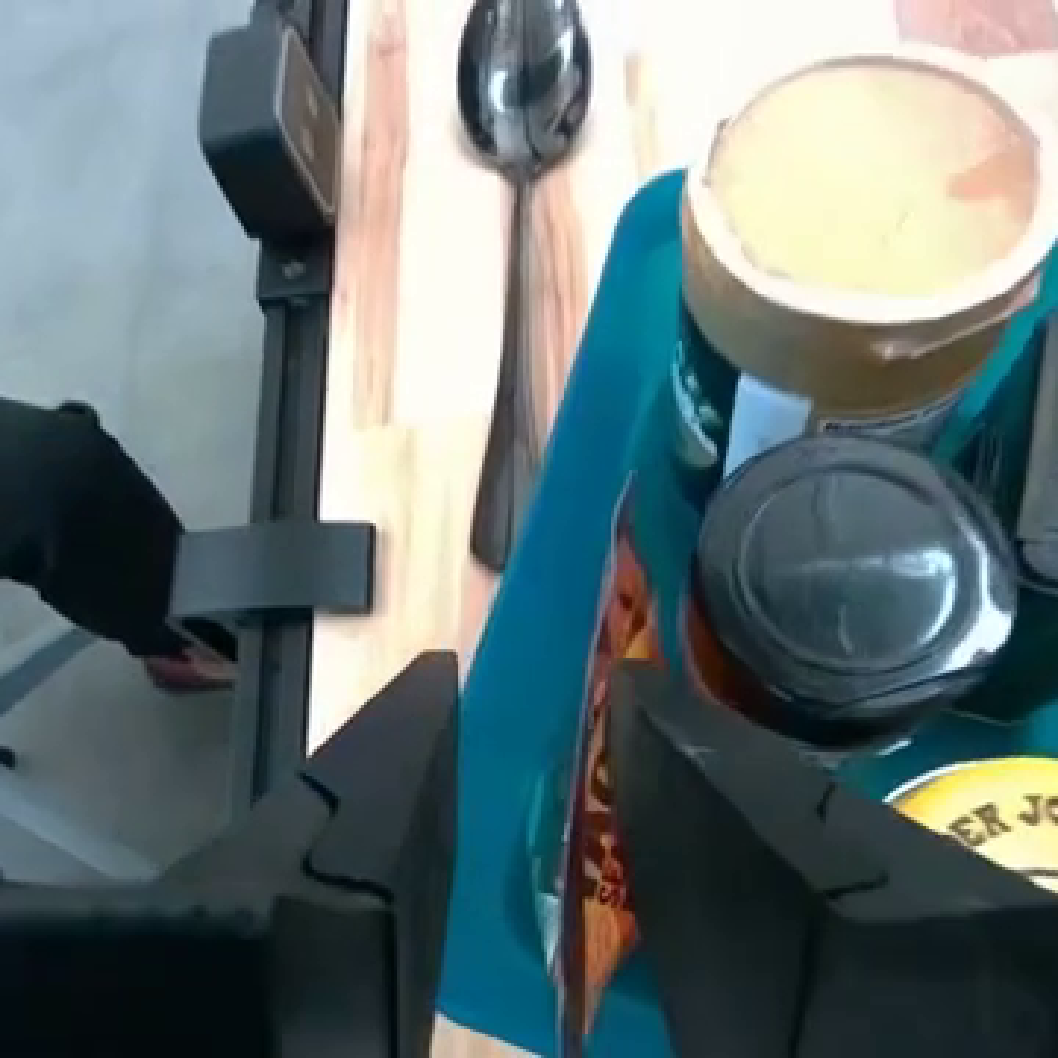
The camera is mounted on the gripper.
> If the gripper fingers can only open to 9 cm, is the black-lidded jar @ <865, 592> too wide to fit between them?
no
> Left or right: which way does the black-lidded jar @ <865, 592> travel to reach the teal tray @ <592, 360> in this shot?
left
> If someone dragged the black-lidded jar @ <865, 592> to the teal tray @ <592, 360>, would that drag bring the object closer to the camera or farther from it?
farther
> How far should the black-lidded jar @ <865, 592> move left/right, up/down and forward/back, in the camera's frame, to reach where the tan-lidded jar @ <874, 189> is? Measure in centimetres.
1 right, 6 up and 2 forward
> Does the black-lidded jar @ <865, 592> need to move down or up in the image so that it reaches the teal tray @ <592, 360>?
up
